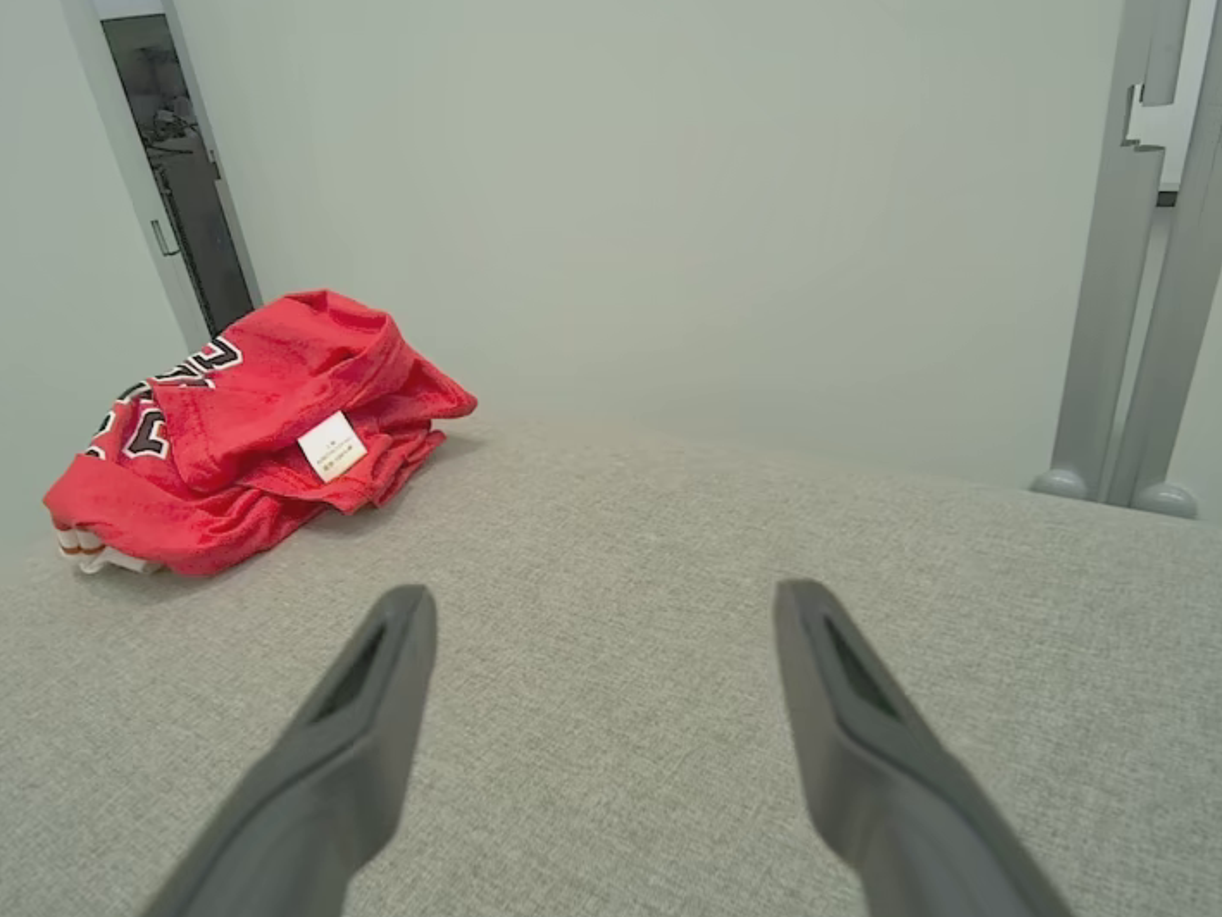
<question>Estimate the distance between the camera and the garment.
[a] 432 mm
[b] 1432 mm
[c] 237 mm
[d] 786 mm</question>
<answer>a</answer>
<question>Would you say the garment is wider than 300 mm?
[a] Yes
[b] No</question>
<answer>b</answer>
